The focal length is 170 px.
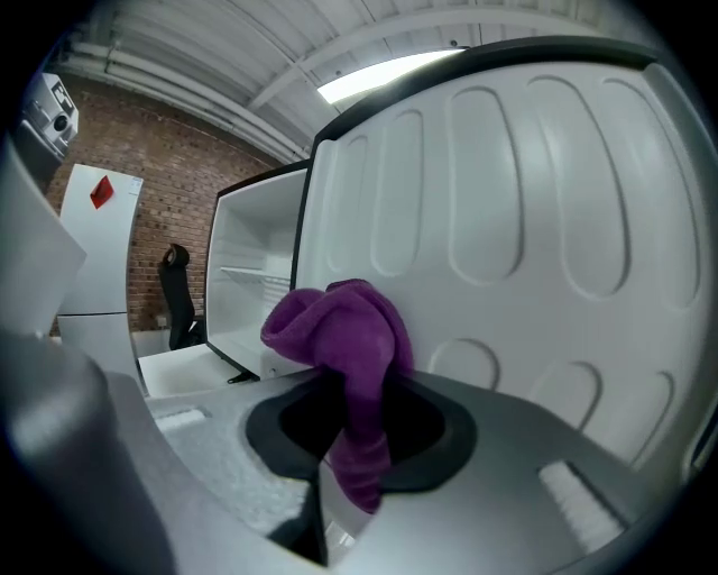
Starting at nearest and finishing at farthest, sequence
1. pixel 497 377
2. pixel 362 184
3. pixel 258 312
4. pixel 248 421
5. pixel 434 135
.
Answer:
pixel 248 421, pixel 497 377, pixel 434 135, pixel 362 184, pixel 258 312

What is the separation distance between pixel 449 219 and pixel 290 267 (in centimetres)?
49.6

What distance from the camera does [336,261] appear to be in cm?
15.8

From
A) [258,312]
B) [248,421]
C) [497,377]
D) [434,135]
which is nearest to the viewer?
[248,421]

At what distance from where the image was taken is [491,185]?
0.073 meters

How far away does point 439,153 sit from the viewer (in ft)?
0.305

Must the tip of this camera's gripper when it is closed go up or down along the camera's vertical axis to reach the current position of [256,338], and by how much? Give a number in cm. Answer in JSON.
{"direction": "down", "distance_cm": 11.6}

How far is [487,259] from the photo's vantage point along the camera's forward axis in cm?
7.7

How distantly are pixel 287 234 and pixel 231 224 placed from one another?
0.173 m

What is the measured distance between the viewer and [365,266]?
0.441 feet

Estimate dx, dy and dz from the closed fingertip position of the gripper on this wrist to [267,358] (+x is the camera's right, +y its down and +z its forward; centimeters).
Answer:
(-8.9, 2.4, 4.8)

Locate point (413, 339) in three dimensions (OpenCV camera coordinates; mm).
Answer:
(35, 37, 106)

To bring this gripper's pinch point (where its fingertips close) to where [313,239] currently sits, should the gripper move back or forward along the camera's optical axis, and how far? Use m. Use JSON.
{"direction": "forward", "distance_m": 0.064}

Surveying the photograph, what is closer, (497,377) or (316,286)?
(497,377)

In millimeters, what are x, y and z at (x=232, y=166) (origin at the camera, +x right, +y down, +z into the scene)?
(-1393, -1283, 1379)

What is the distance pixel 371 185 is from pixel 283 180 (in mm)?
250

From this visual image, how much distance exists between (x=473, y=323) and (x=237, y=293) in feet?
1.877

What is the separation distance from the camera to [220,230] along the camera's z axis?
375 mm

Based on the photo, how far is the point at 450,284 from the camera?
9.1 centimetres

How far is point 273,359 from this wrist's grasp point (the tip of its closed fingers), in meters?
0.096

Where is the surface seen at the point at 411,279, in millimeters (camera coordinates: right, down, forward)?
(33, -3, 108)

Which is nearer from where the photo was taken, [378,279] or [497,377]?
[497,377]

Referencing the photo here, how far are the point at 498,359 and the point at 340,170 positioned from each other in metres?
0.209

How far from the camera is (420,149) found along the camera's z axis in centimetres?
10.2

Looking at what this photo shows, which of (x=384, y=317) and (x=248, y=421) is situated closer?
(x=248, y=421)

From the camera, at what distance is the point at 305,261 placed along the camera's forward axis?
0.559 feet

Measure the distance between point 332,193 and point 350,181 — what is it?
2.7cm
